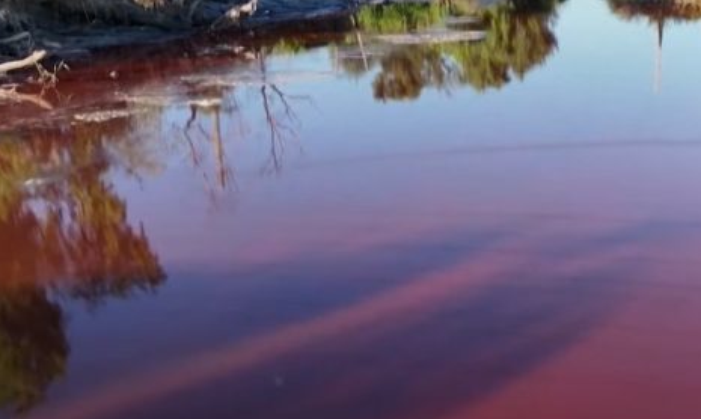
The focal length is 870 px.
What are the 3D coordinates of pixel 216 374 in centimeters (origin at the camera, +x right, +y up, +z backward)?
(-97, -120, -650)

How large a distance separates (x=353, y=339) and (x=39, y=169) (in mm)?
6870

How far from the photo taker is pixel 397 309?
290 inches

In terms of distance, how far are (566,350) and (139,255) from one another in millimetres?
4490

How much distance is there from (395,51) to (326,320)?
16.0 meters

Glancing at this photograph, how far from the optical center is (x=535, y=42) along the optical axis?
78.5 ft

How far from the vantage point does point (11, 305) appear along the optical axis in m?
7.95

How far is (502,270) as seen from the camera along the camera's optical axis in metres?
8.05

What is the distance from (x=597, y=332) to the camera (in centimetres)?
682

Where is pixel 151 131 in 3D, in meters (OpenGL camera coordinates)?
(-3.17, 1.25, -14.15)

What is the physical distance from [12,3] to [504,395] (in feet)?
62.9

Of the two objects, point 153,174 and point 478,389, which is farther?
point 153,174

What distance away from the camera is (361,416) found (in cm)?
588

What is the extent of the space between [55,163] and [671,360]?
903 cm

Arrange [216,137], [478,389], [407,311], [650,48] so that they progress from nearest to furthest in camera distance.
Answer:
1. [478,389]
2. [407,311]
3. [216,137]
4. [650,48]

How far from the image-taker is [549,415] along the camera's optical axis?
578cm

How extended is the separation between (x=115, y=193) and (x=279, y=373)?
17.4ft

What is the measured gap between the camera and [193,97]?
16869 mm

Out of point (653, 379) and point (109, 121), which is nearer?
point (653, 379)

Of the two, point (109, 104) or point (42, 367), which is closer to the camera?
point (42, 367)

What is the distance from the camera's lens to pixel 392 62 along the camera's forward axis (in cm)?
2082

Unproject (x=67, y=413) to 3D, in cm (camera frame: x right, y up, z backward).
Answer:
(-191, -138, -613)

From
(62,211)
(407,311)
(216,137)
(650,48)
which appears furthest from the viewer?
(650,48)
